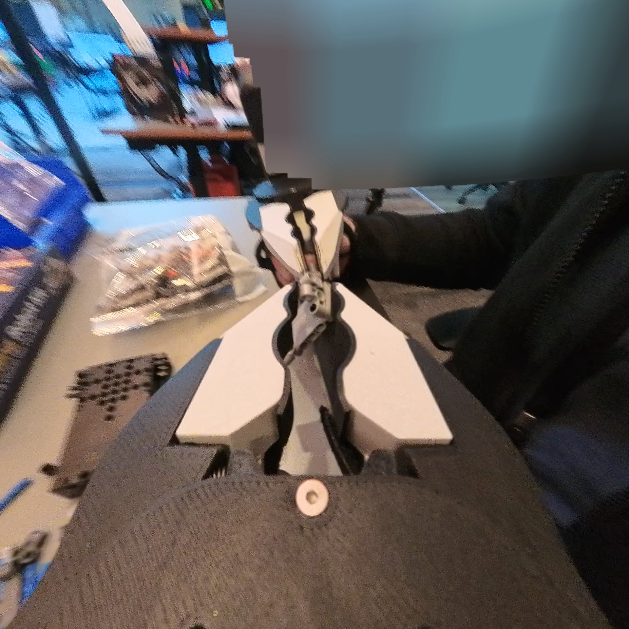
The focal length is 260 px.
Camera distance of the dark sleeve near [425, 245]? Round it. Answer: 14 in
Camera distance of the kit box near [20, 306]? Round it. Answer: 11 in
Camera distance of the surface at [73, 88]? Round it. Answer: 149 in
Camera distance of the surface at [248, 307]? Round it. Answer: 14 in
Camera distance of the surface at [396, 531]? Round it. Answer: 2 in
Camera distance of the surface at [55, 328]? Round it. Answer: 12 in
